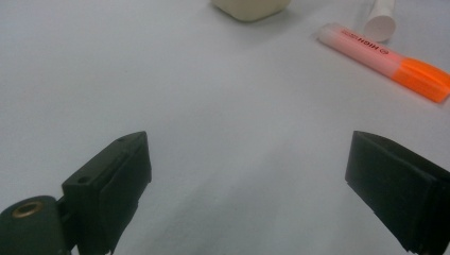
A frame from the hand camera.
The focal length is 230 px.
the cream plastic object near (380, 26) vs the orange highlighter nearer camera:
orange highlighter
